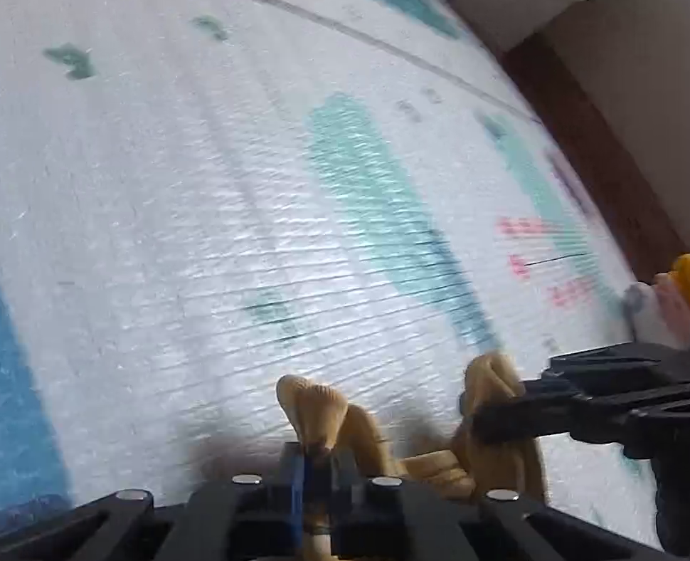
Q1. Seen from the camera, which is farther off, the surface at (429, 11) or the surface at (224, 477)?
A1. surface at (429, 11)

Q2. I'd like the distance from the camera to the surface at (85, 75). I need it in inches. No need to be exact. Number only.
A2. 8

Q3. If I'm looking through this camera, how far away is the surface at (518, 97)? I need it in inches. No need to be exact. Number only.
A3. 36

